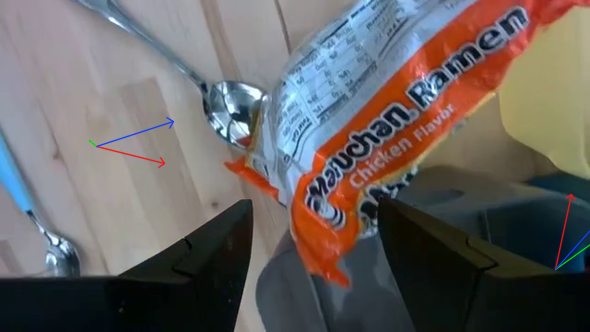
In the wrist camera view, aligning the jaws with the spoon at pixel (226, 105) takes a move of 5 cm left and 2 cm up.
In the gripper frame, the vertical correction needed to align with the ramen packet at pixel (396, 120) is 3 cm up.
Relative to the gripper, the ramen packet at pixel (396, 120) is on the right.
